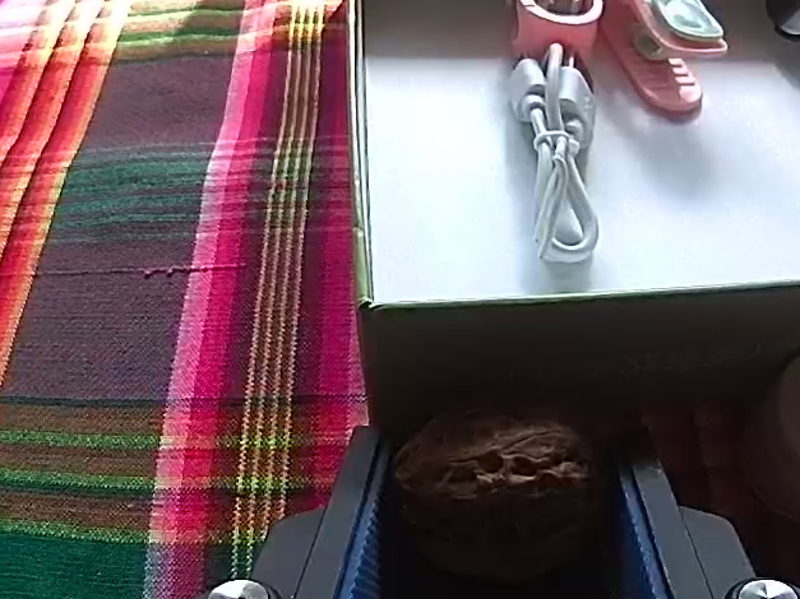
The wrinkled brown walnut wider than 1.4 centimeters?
yes
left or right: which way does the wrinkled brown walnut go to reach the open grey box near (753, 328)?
right
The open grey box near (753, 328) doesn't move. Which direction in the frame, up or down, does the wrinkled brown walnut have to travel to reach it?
up
